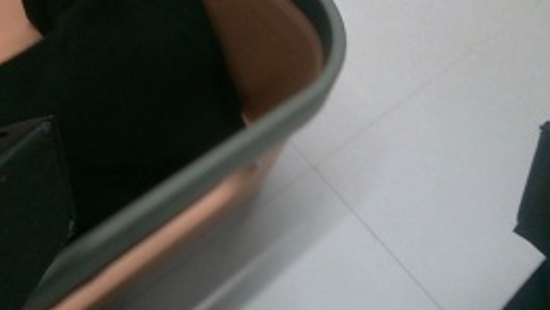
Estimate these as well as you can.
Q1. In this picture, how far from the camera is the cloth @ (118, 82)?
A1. Depth: 14.2 cm.

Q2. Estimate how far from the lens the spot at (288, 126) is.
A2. About 13.5 cm.

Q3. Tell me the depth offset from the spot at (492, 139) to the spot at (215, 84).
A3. Depth difference is -8.6 cm.

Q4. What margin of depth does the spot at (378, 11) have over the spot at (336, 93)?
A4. My estimate is 3.8 cm.

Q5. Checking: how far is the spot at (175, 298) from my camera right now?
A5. The camera is 18.4 cm from the spot at (175, 298).

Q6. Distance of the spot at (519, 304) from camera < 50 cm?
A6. yep

